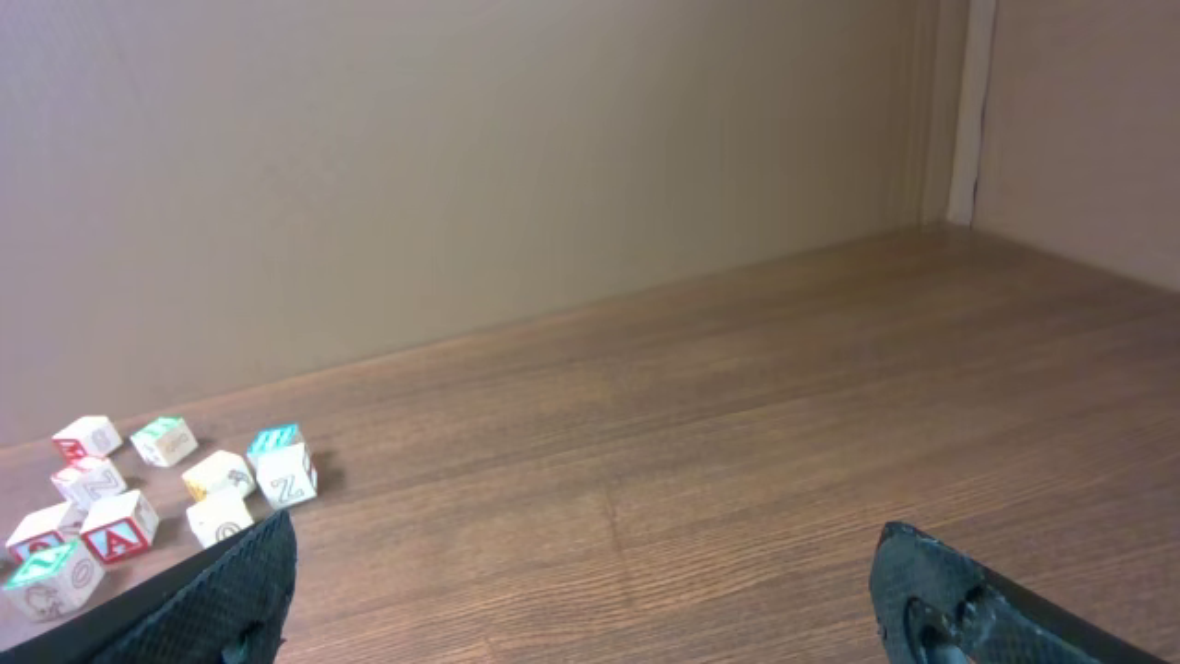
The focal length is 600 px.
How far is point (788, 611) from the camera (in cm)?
28.2
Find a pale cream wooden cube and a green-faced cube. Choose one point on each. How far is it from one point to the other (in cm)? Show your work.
Pale cream wooden cube: at (87, 480), depth ≈ 45.1 cm
Green-faced cube: at (166, 441), depth ≈ 49.3 cm
Difference across the image ≈ 3.9 cm
Depth difference = 49.3 - 45.1 = 4.2 cm
Total distance = √(difference across the image² + depth difference²) = √(3.9² + 4.2²) = 5.7 cm
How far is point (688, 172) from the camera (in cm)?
62.4
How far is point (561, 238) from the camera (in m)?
0.62
